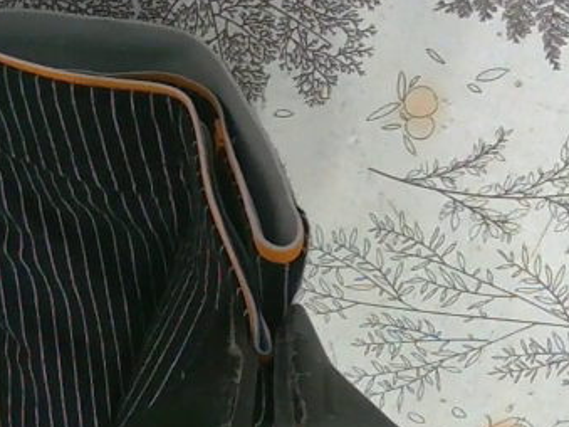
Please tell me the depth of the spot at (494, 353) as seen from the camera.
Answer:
The spot at (494, 353) sits about 25.5 cm away.
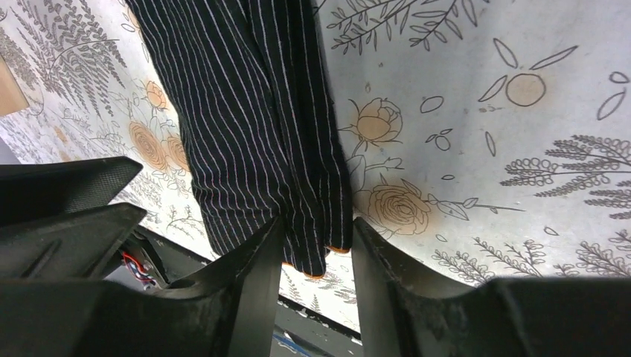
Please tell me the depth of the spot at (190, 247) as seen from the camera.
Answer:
The spot at (190, 247) sits about 29.8 cm away.
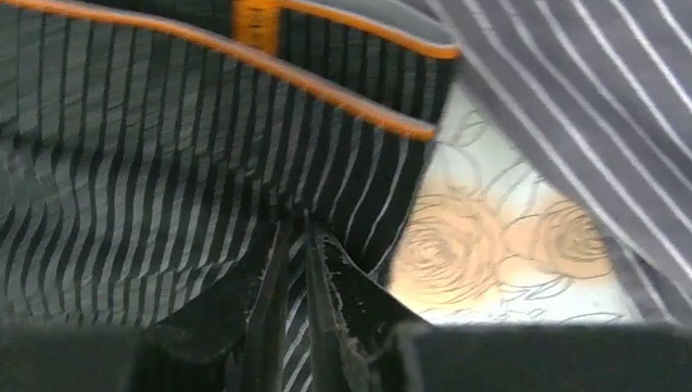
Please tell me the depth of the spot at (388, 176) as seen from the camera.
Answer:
The spot at (388, 176) sits about 14.3 cm away.
